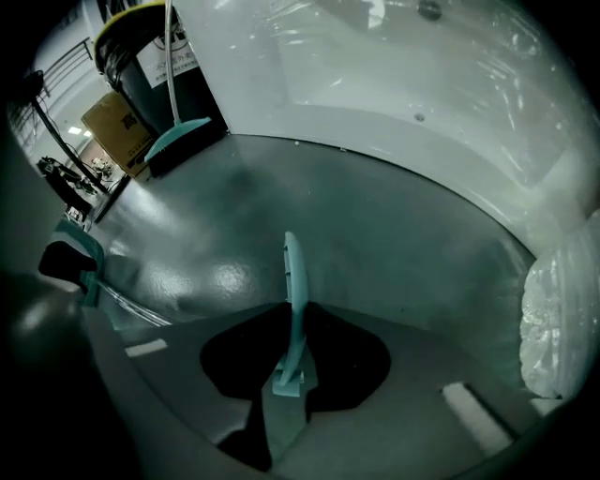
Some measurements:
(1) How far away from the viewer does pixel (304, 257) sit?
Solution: Roughly 158 mm.
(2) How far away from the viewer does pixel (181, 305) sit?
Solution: Roughly 145 mm.
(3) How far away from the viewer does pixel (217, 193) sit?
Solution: Roughly 237 mm.
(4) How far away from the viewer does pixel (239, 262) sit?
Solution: Roughly 166 mm.
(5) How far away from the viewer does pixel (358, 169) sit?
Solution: Roughly 215 mm.
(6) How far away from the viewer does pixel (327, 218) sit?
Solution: Roughly 177 mm.
